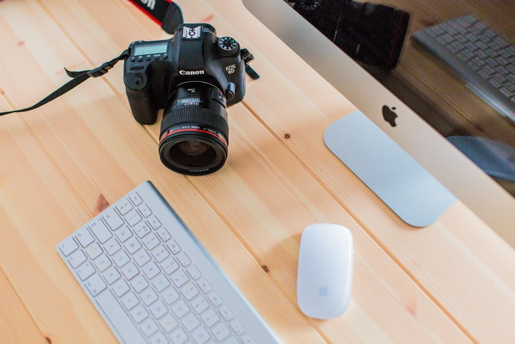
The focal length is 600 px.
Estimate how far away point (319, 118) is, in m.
0.75
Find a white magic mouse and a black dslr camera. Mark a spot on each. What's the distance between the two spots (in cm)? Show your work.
White magic mouse: at (324, 271), depth ≈ 63.7 cm
Black dslr camera: at (187, 94), depth ≈ 68.1 cm
Gap in the image plane ≈ 24.6 cm
Depth gap = 68.1 - 63.7 = 4.4 cm
Straight-line distance = √(gap in the image plane² + depth gap²) = √(24.6² + 4.4²) = 25.0 cm
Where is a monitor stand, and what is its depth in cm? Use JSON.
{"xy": [388, 170], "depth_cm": 70.6}
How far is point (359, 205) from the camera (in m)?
0.70
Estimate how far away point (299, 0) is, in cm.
64.0
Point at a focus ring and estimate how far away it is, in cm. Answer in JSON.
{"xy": [195, 118], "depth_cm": 65.3}
